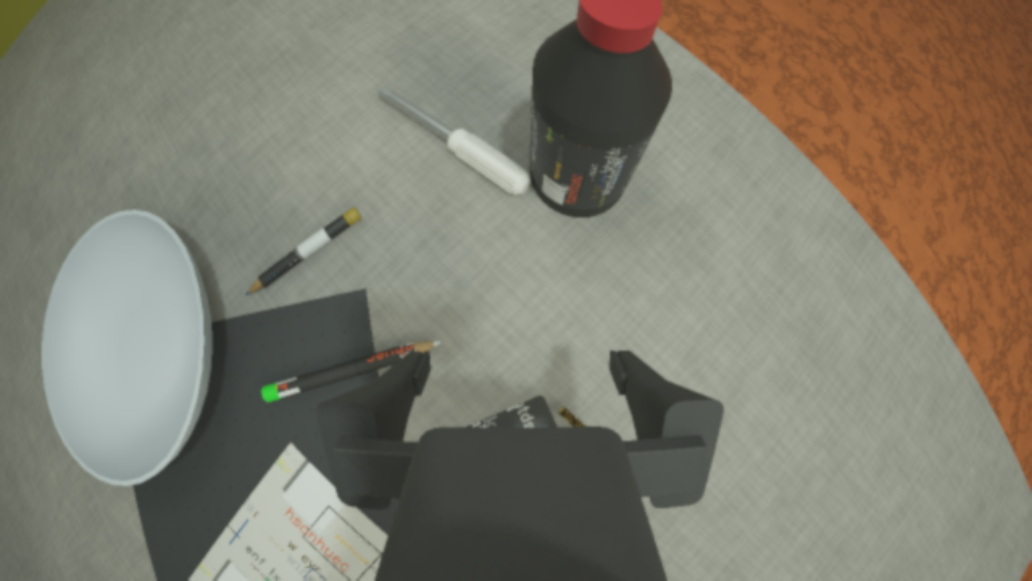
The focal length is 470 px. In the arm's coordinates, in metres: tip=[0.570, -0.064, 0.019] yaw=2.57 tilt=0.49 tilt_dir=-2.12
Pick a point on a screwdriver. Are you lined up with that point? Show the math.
Screwdriver: at (468, 147)
Spot straight below the gripper: (521, 367)
Gap right in the image: about -0.032 m
Gap up in the image: about 0.129 m
Image right, in the arm's axes = (cos(yaw), sin(yaw)) = (cos(2.57), sin(2.57)) = (-0.841, 0.541)
Image up, in the arm's axes = (-sin(yaw), cos(yaw)) = (-0.541, -0.841)
Move = gap right * image right + gap up * image up = -0.032 * (-0.841, 0.541) + 0.129 * (-0.541, -0.841) = (-0.043, -0.126) m
Goal = tip + move = (0.570, -0.064) + (-0.043, -0.126) = (0.527, -0.190) m
Distance to move = sqrt((-0.043)^2 + (-0.126)^2) = 0.133 m
Lined up (within 0.02 m)? 0.133 >= 0.02, so no
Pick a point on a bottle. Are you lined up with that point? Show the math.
Bottle: at (595, 104)
Spot straight below the gripper: (521, 367)
Gap right in the image: about 0.030 m
Gap up in the image: about 0.095 m
Image right, in the arm's axes = (cos(yaw), sin(yaw)) = (cos(2.57), sin(2.57)) = (-0.841, 0.541)
Image up, in the arm's axes = (-sin(yaw), cos(yaw)) = (-0.541, -0.841)
Move = gap right * image right + gap up * image up = 0.030 * (-0.841, 0.541) + 0.095 * (-0.541, -0.841) = (-0.077, -0.064) m
Goal = tip + move = (0.570, -0.064) + (-0.077, -0.064) = (0.493, -0.128) m
Distance to move = sqrt((-0.077)^2 + (-0.064)^2) = 0.100 m
Lined up (within 0.02 m)? 0.100 >= 0.02, so no
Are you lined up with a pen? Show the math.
Pen: at (342, 370)
Spot straight below the gripper: (521, 367)
Gap right in the image: about -0.103 m
Gap up in the image: about -0.004 m
Image right, in the arm's axes = (cos(yaw), sin(yaw)) = (cos(2.57), sin(2.57)) = (-0.841, 0.541)
Image up, in the arm's axes = (-sin(yaw), cos(yaw)) = (-0.541, -0.841)
Move = gap right * image right + gap up * image up = -0.103 * (-0.841, 0.541) + (-0.004) * (-0.541, -0.841) = (0.089, -0.052) m
Goal = tip + move = (0.570, -0.064) + (0.089, -0.052) = (0.659, -0.116) m
Distance to move = sqrt(0.089^2 + (-0.052)^2) = 0.103 m
Lined up (within 0.02 m)? 0.103 >= 0.02, so no
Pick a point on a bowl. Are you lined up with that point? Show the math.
Bowl: at (126, 347)
Spot straight below the gripper: (521, 367)
Gap right in the image: about -0.295 m
Gap up in the image: about 0.000 m
Image right, in the arm's axes = (cos(yaw), sin(yaw)) = (cos(2.57), sin(2.57)) = (-0.841, 0.541)
Image up, in the arm's axes = (-sin(yaw), cos(yaw)) = (-0.541, -0.841)
Move = gap right * image right + gap up * image up = -0.295 * (-0.841, 0.541) + 0.000 * (-0.541, -0.841) = (0.248, -0.160) m
Goal = tip + move = (0.570, -0.064) + (0.248, -0.160) = (0.818, -0.224) m
Distance to move = sqrt(0.248^2 + (-0.160)^2) = 0.295 m
Lined up (within 0.02 m)? 0.295 >= 0.02, so no
